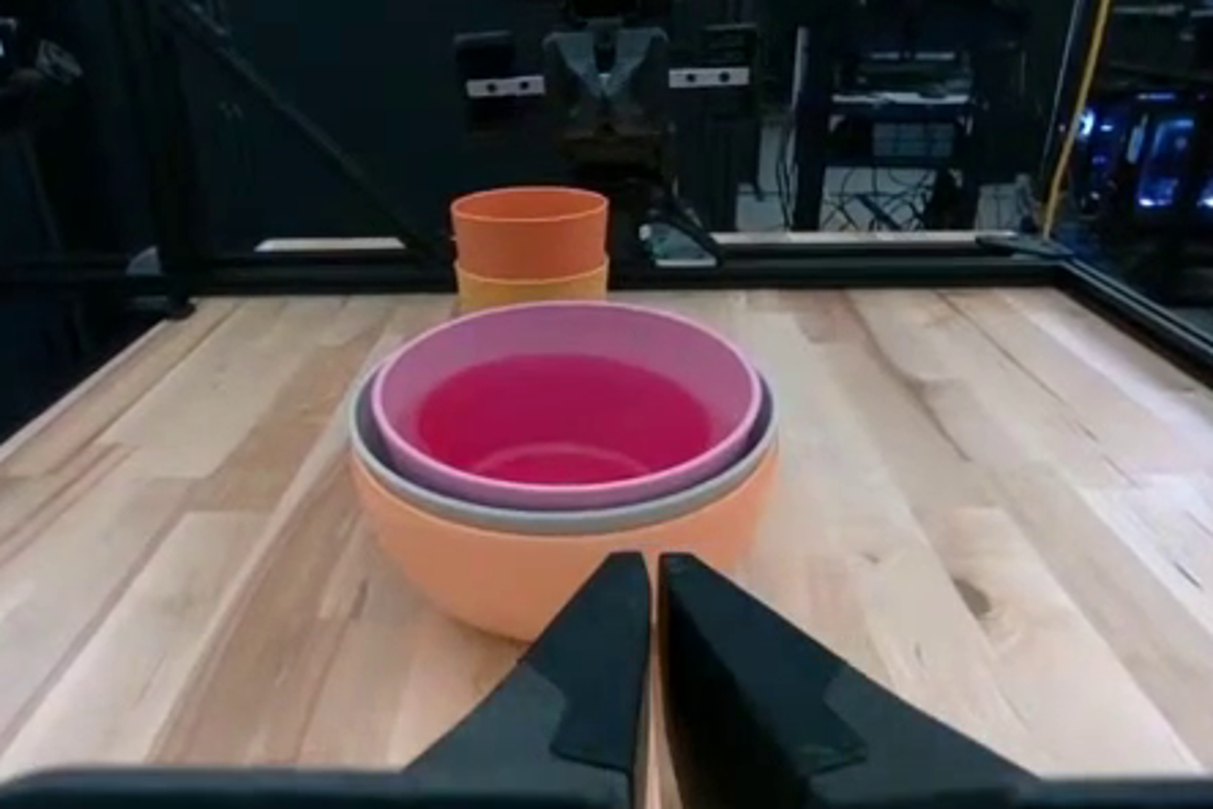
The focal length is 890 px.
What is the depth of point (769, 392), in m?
0.347
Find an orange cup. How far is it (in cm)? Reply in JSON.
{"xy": [534, 230], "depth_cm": 42.5}
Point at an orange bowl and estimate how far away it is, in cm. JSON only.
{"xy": [495, 578], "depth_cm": 30.1}
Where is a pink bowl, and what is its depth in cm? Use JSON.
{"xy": [555, 408], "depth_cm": 40.9}
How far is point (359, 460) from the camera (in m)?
0.325
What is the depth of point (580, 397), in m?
0.408
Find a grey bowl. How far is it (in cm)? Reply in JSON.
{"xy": [501, 520], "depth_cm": 28.7}
